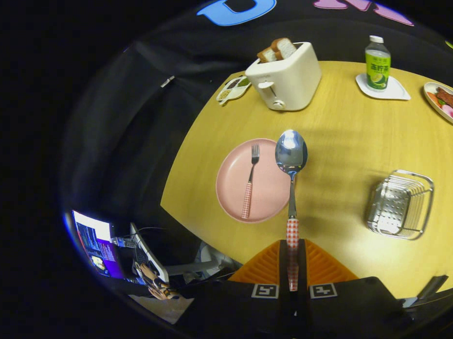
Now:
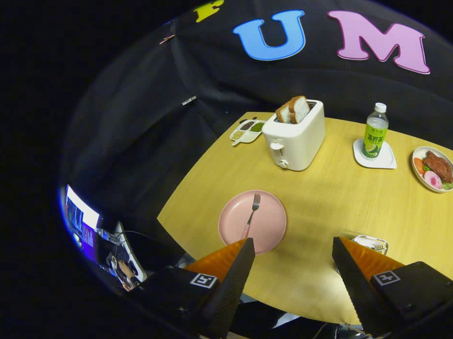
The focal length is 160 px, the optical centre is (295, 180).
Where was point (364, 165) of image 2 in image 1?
[374, 97]
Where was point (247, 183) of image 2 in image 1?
[242, 136]
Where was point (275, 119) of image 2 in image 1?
[258, 62]
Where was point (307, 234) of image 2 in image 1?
[324, 181]
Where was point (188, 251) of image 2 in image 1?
[192, 231]
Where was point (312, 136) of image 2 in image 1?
[305, 70]
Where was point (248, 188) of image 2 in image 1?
[243, 140]
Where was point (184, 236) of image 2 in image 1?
[187, 214]
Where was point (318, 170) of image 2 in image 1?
[321, 107]
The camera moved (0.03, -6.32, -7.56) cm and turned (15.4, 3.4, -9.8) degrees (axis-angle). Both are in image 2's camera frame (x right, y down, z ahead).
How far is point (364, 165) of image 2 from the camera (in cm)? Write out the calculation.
Match in image 1: (374, 97)
Lens distortion: too large to triangulate
Depth by eye ~ 45.9 cm
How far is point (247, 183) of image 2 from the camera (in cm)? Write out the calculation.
Match in image 1: (242, 136)
Lens distortion: too large to triangulate
Depth by eye ~ 51.3 cm
